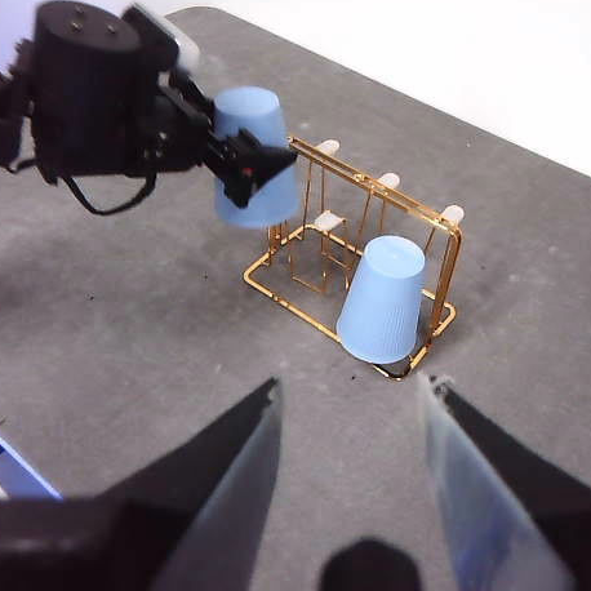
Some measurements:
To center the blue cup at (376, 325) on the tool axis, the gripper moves 13 millimeters to the right and 162 millimeters down.
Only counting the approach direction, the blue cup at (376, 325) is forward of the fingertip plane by 369 millimeters.
